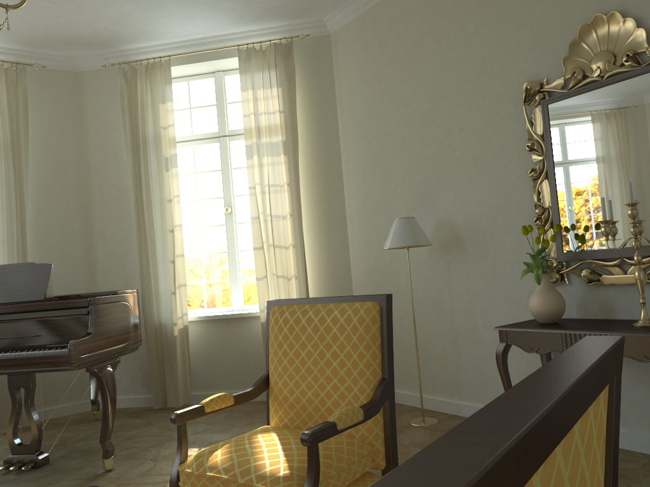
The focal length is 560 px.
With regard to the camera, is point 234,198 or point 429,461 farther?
point 234,198

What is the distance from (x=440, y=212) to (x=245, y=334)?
7.56 feet

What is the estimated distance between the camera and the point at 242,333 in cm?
551

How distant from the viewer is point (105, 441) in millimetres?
3735

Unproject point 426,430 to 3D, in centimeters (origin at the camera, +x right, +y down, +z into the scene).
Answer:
(73, 134, 404)

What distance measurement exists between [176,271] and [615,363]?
509cm

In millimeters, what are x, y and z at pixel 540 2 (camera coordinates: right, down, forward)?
(1404, -1573, 3667)

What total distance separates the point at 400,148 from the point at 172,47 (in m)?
2.62

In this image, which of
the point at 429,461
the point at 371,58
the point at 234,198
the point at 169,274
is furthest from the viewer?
the point at 234,198

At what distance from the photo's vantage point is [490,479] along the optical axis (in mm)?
316

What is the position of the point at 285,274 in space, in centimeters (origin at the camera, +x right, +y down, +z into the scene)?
(-37, 29, 527)

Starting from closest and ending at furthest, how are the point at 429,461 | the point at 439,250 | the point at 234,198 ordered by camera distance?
the point at 429,461 < the point at 439,250 < the point at 234,198

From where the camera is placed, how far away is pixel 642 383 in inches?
128

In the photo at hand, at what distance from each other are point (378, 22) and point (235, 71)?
1738 millimetres

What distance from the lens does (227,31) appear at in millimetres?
5473

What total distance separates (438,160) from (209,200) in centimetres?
261

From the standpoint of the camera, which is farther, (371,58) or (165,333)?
(165,333)

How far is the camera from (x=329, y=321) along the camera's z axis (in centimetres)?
234

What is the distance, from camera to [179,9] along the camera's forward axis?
496 centimetres

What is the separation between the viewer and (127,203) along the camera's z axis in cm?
575

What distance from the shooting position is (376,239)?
5061 mm

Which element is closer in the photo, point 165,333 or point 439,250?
point 439,250

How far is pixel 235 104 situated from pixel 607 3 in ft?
12.1
